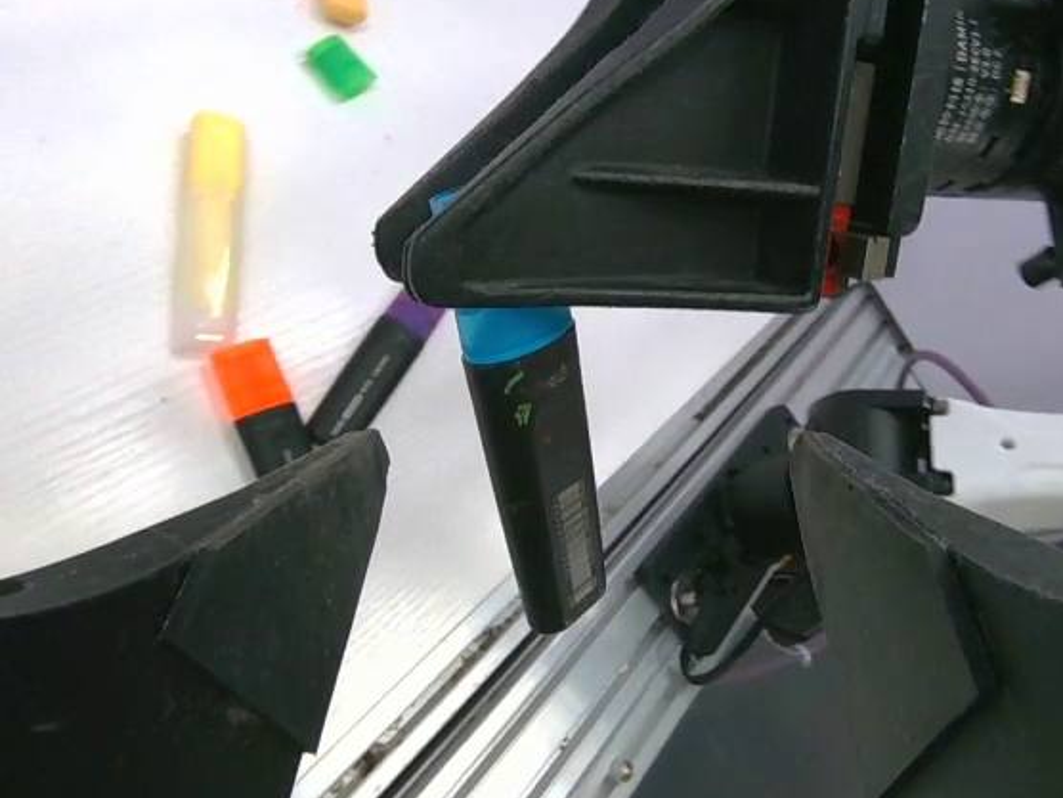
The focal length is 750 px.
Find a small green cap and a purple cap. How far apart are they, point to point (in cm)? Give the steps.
Small green cap: at (347, 75), depth ≈ 41.7 cm
Purple cap: at (423, 324), depth ≈ 38.9 cm
Gap in the image plane ≈ 15.0 cm
Depth gap = 41.7 − 38.9 = 2.8 cm
Total distance = √(gap in the image plane² + depth gap²) = √(15.0² + 2.8²) = 15.3 cm
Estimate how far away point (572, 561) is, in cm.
17.2
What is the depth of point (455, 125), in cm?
46.9
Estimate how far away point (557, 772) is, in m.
0.37
